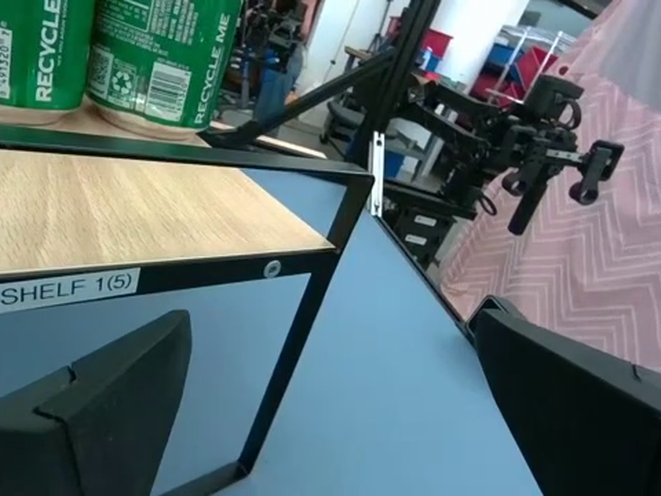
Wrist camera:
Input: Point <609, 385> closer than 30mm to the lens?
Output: no
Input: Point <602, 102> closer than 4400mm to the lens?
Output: yes
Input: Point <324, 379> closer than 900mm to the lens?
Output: yes
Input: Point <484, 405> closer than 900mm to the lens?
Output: yes
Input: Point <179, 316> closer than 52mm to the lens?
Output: no
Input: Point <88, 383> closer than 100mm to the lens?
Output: yes
